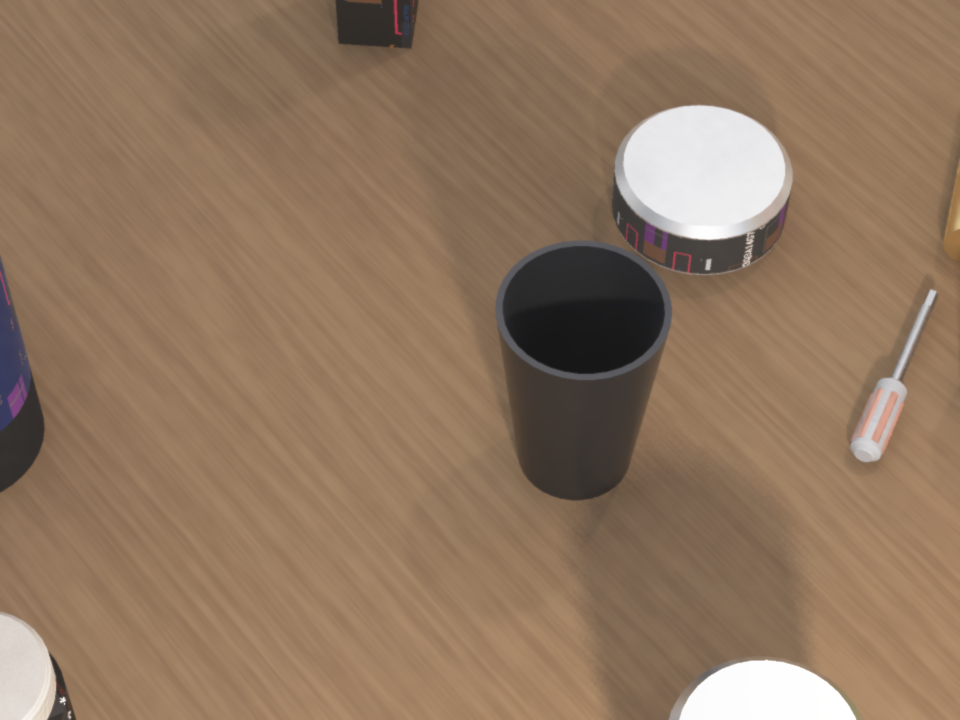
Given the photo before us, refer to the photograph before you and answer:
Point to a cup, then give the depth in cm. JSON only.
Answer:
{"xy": [580, 333], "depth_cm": 97.5}

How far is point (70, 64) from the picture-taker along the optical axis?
3.752 feet

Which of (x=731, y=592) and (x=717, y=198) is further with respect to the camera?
(x=717, y=198)

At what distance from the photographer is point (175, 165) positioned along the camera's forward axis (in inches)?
43.40

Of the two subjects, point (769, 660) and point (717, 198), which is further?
point (717, 198)

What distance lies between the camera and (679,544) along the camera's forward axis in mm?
971

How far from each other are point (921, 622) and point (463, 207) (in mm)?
305

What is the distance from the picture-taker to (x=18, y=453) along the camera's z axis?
979mm

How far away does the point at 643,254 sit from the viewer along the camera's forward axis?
3.482 ft

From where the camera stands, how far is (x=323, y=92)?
1.13 meters

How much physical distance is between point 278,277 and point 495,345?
0.11 meters

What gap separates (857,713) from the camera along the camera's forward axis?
2.633 ft

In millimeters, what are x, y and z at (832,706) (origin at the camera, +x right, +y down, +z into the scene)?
(127, 125, 801)

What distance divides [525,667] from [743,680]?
14.9cm

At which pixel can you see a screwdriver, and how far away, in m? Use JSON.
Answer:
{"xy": [889, 394], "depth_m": 1.002}

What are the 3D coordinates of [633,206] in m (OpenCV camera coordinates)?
(0.072, -0.072, 1.046)

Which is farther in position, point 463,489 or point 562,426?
point 463,489

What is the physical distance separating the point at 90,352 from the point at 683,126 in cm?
30.3

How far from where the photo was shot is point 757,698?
0.80m
